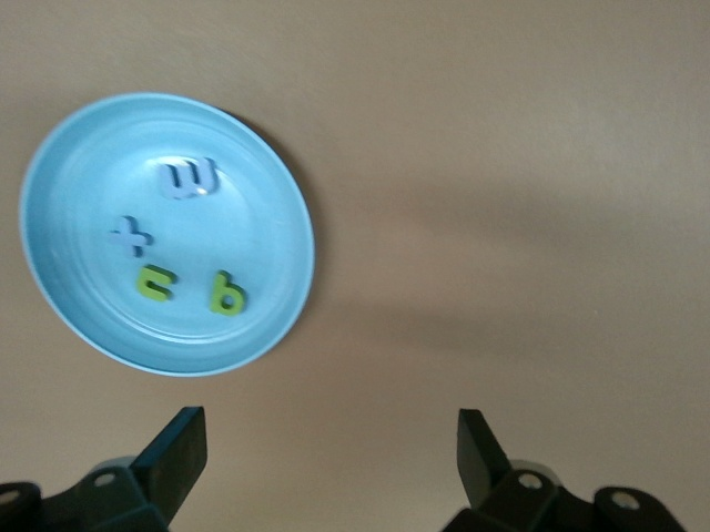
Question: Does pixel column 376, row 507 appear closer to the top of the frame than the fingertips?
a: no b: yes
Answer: a

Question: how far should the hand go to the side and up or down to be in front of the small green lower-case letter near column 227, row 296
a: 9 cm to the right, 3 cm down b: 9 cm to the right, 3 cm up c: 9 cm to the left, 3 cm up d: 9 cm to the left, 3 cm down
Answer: c

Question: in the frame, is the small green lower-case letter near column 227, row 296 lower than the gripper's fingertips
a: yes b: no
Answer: b

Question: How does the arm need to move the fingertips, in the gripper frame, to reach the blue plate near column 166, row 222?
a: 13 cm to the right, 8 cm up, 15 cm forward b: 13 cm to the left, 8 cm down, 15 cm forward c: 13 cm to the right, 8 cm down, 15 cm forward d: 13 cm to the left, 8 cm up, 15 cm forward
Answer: d

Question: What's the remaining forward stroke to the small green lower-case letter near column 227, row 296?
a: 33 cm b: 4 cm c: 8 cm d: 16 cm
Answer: d

